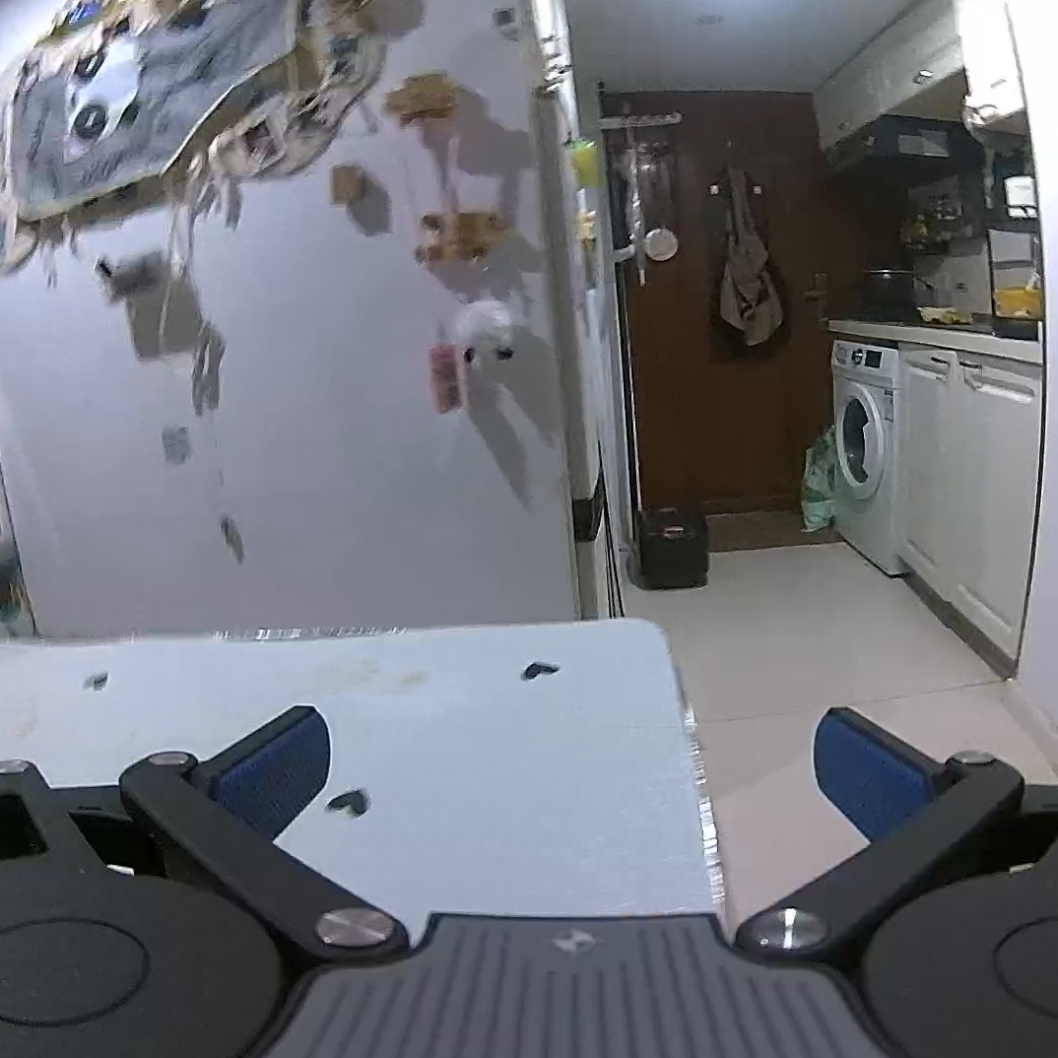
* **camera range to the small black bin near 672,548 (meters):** 2.66
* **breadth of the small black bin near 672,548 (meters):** 0.27
